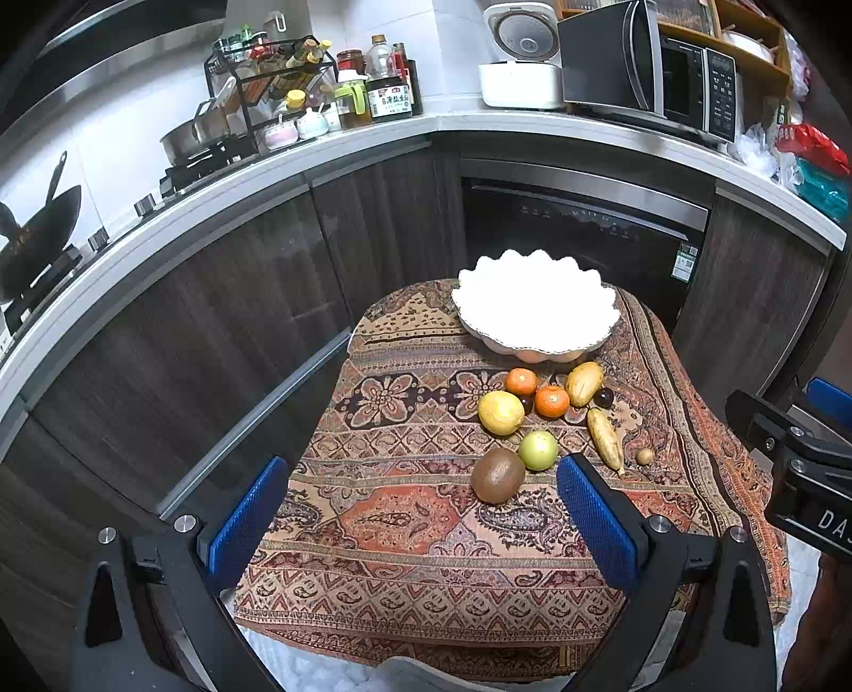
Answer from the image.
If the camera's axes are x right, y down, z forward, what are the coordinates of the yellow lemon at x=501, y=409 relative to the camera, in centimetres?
(9.6, 5.8, 38.9)
